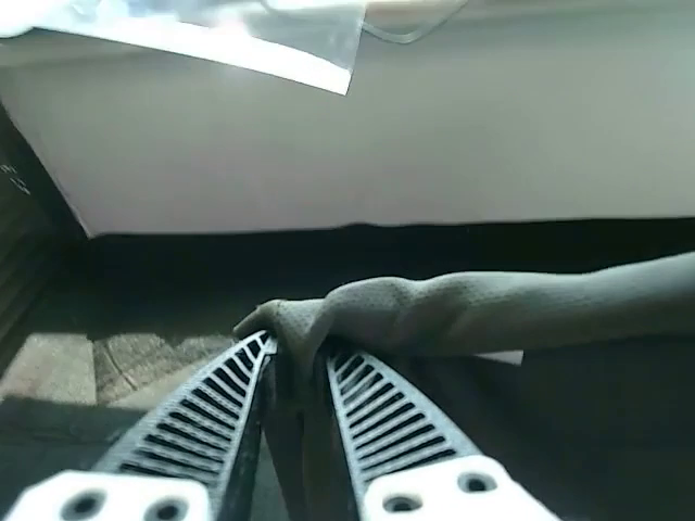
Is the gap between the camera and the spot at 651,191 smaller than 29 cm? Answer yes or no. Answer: no
